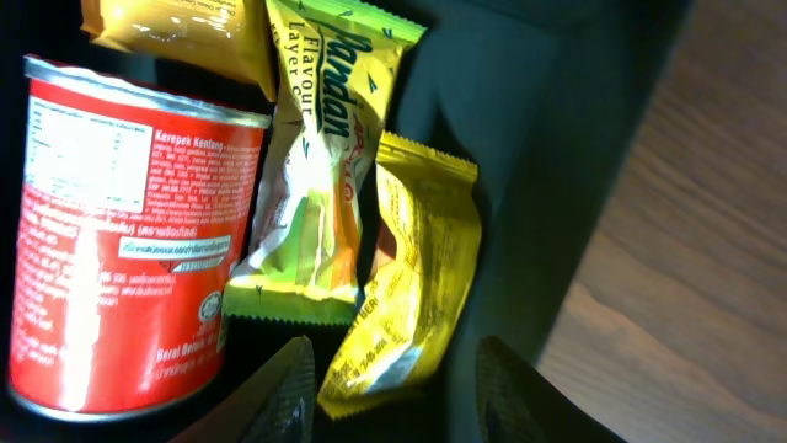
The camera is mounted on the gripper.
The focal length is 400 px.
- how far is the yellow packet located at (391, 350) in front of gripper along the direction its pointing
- 4.0 centimeters
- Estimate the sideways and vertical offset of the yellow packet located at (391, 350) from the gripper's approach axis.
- 0.1 centimeters right and 3.2 centimeters down
